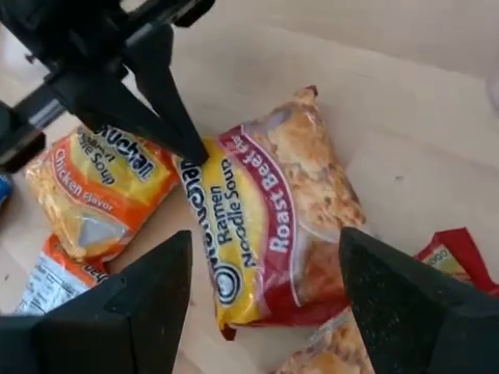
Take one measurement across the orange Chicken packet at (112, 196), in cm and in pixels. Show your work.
True span ≈ 8.8 cm
Edge pixels: (72, 132), (135, 233)
Span in the image = √((135 − 72)² + (233 − 132)²) = 119 px
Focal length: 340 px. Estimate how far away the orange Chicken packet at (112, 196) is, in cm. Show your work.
Depth = focal length × true span / span in the image = 340 × 8.8 / 119 = 25.1 cm
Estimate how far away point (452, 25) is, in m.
0.202
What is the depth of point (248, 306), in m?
0.176
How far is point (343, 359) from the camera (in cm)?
15.7
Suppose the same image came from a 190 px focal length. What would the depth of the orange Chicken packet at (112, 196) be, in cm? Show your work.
Depth = focal length × true span / span in the image = 190 × 8.8 / 119 = 14.1 cm
